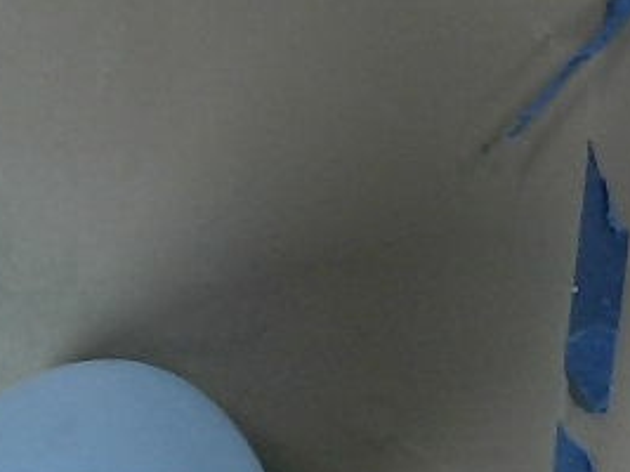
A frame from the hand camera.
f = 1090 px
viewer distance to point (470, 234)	8.8in
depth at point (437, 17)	8.5in
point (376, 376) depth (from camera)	9.0in
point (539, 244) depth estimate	8.8in
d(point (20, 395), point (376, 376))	2.9in
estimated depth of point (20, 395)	7.7in
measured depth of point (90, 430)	6.3in
